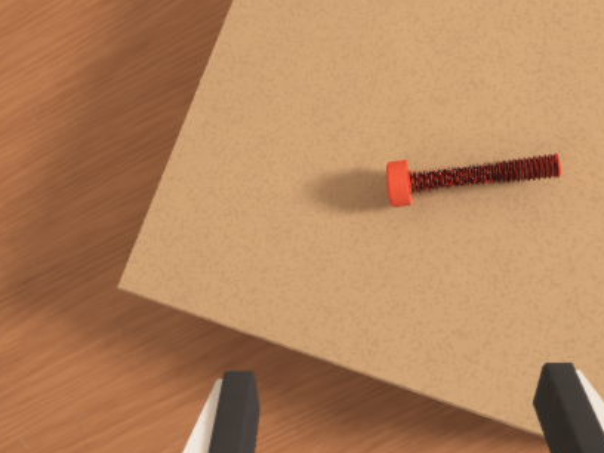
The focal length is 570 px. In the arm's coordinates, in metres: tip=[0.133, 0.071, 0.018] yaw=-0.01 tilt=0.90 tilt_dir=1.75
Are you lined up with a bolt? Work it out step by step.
Bolt: pixel (484, 173)
Where the gripper would land if lowered vertically: (432, 382)
Offset right in the picture ≈ 0.021 m
Offset up in the picture ≈ 0.062 m
Picture right, in the arm's axes = (cos(yaw), sin(yaw)) = (cos(-0.01), sin(-0.01)) = (1.000, -0.010)
Picture up, in the arm's axes = (-sin(yaw), cos(yaw)) = (0.010, 1.000)
Move = offset right · picture right + offset up · picture up = 0.021 · (1.000, -0.010) + 0.062 · (0.010, 1.000) = (0.022, 0.062) m
New position = tip + move = (0.133, 0.071) + (0.022, 0.062) = (0.155, 0.133) m
Length of the move = √(0.022² + 0.062²) = 0.066 m
Lined up (within 0.02 m)? 0.066 ≥ 0.02, so no
